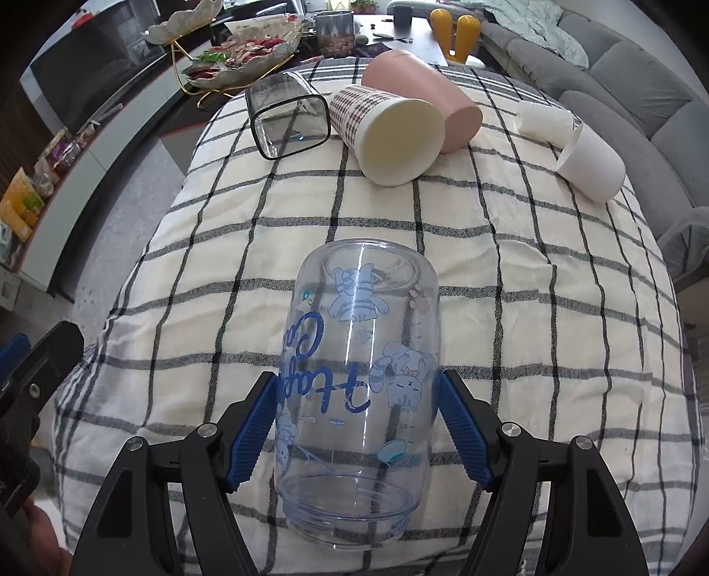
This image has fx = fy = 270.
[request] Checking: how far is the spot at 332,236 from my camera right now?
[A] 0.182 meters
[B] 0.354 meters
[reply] [A] 0.182 meters
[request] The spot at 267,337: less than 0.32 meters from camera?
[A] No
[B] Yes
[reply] [B] Yes
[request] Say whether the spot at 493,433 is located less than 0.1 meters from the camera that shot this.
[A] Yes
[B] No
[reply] [A] Yes
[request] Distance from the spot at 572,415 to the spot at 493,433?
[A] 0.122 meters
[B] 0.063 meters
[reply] [A] 0.122 meters
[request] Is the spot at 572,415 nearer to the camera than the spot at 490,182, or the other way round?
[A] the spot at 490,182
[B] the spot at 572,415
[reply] [B] the spot at 572,415
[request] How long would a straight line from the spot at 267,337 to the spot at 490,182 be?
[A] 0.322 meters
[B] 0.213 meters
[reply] [B] 0.213 meters
